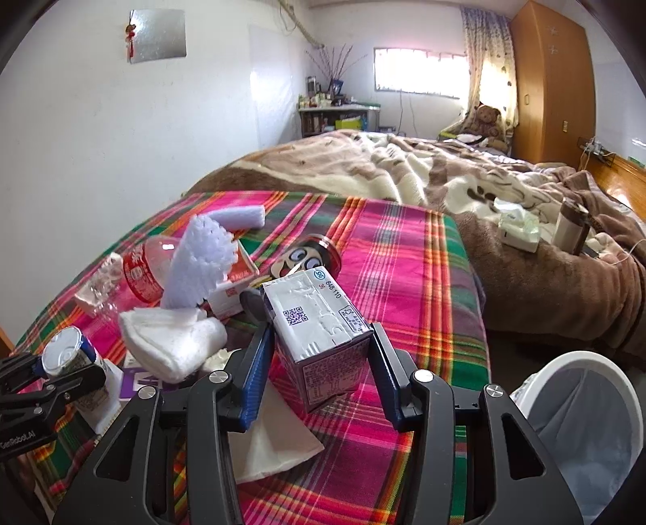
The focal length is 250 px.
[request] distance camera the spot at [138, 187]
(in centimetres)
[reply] 100.9
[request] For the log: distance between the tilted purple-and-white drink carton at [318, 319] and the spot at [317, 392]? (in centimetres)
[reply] 4.0
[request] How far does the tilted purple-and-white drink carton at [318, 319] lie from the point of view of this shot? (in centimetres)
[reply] 10.5
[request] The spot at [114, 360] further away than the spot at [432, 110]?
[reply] No.
